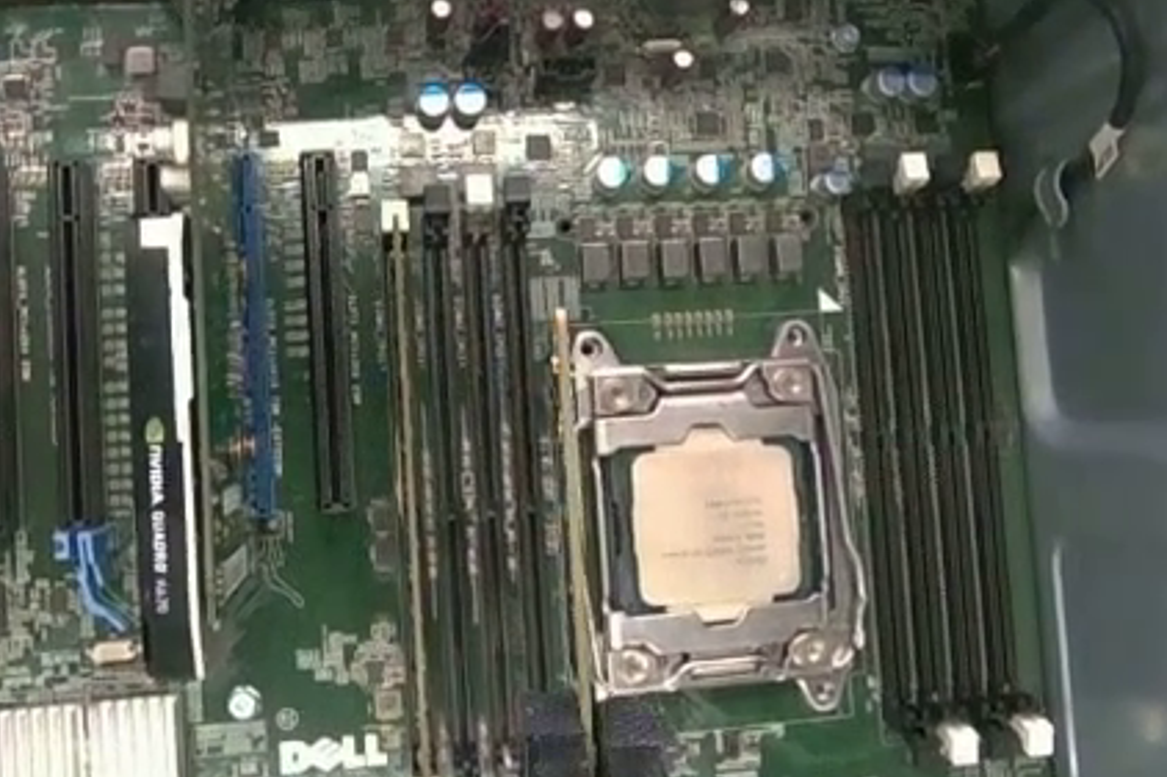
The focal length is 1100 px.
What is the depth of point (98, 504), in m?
0.267
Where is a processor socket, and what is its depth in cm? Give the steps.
Pixel: (731, 570)
Endpoints: (709, 364), (735, 681)
Span in the image = √((735 − 709)² + (681 − 364)²) = 318 px
Actual span ≈ 8.2 cm
Depth = focal length × actual span ÷ span in the image = 1100 × 8.2 ÷ 318 = 28.4 cm
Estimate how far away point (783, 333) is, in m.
0.294
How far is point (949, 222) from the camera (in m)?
0.300
